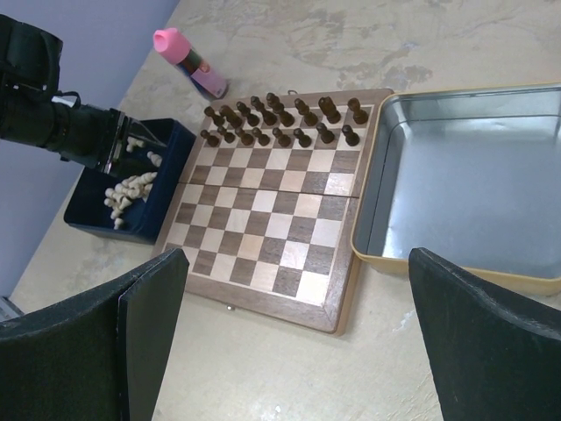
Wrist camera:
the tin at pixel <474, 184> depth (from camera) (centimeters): 37.4
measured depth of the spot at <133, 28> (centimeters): 80.4
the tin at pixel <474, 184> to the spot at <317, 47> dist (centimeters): 32.2
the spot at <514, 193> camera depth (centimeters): 35.2
